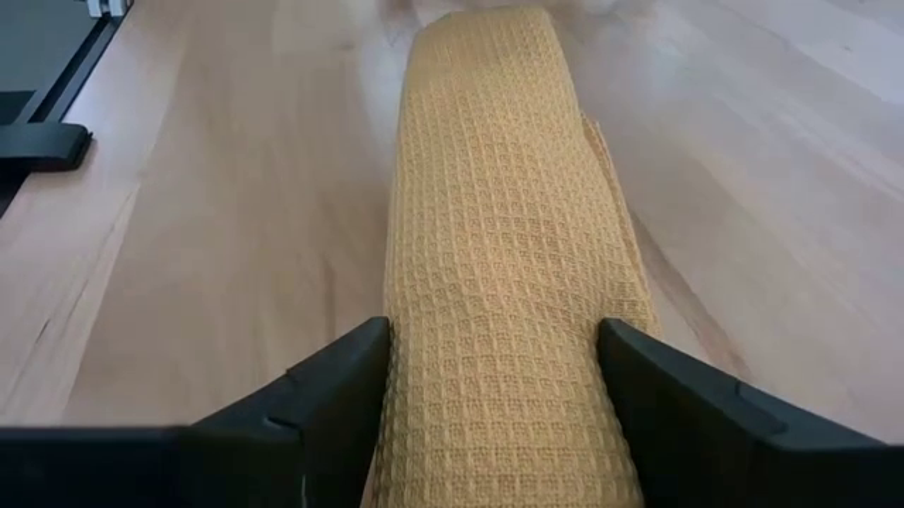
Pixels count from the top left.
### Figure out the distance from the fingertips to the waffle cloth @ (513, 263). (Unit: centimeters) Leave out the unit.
1.7

